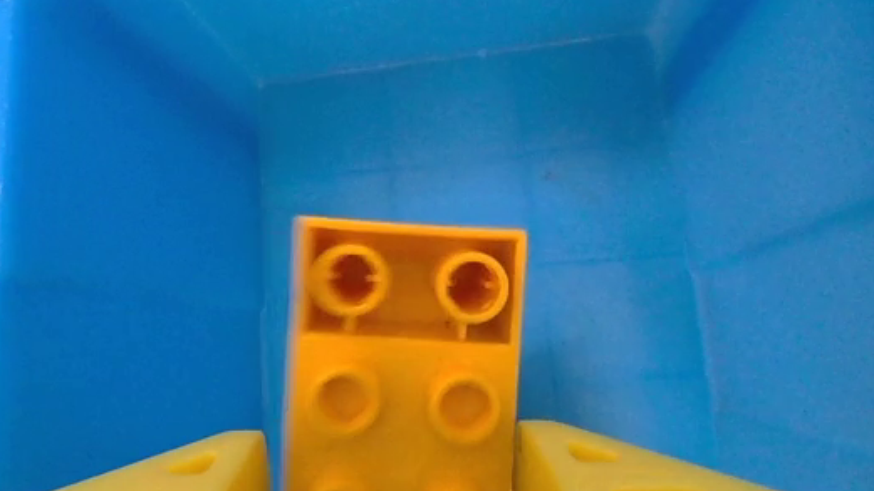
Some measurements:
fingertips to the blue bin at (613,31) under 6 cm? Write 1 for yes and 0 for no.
0
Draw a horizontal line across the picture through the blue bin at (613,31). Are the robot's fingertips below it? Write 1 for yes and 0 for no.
1
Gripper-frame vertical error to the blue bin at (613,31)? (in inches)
up 1.5 in
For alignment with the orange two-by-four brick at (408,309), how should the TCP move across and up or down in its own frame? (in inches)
right 0.1 in; up 0.8 in
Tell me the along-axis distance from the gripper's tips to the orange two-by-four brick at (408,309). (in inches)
0.3 in
